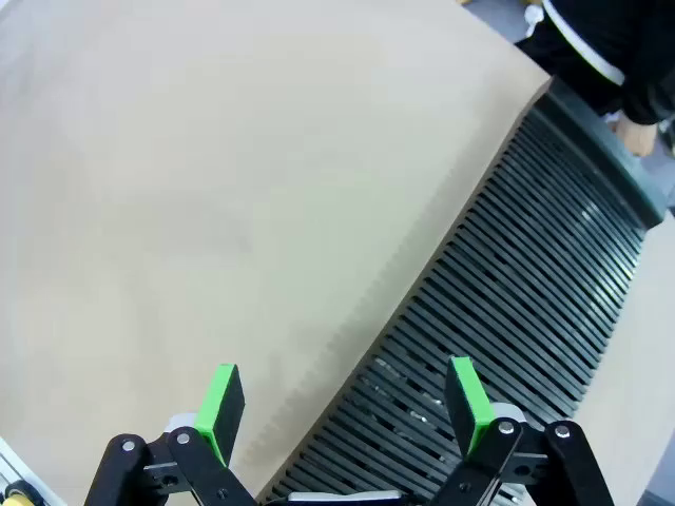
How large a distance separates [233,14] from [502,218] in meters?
0.284

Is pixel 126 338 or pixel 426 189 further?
pixel 426 189

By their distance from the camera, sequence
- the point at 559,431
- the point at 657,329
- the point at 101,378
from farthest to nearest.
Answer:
the point at 657,329, the point at 101,378, the point at 559,431

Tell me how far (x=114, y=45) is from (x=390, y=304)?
0.323 m

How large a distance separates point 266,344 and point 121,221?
13.4cm

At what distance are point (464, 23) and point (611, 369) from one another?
1.146ft

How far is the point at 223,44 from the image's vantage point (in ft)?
0.893

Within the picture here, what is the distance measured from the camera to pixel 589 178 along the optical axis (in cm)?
27.7

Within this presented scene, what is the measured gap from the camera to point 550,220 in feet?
0.865

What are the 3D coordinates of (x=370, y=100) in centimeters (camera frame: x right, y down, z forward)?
(2.6, -12.6, 28.0)

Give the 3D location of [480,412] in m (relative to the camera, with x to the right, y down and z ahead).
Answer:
(0.041, 0.043, 0.098)

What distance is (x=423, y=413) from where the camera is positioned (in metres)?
0.227

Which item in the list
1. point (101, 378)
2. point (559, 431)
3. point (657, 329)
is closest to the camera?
point (559, 431)

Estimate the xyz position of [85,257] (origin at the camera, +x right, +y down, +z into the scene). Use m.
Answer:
(-0.181, -0.003, 0.232)

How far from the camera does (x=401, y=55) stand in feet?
0.961

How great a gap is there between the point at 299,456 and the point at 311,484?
0.066ft

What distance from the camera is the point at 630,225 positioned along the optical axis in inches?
10.95

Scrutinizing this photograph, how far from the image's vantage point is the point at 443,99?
0.953 feet

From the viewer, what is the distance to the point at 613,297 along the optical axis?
260 mm

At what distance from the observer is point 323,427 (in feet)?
0.737

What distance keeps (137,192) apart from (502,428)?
261 mm

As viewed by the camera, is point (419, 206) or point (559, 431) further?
point (419, 206)

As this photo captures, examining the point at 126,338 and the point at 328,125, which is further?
the point at 328,125
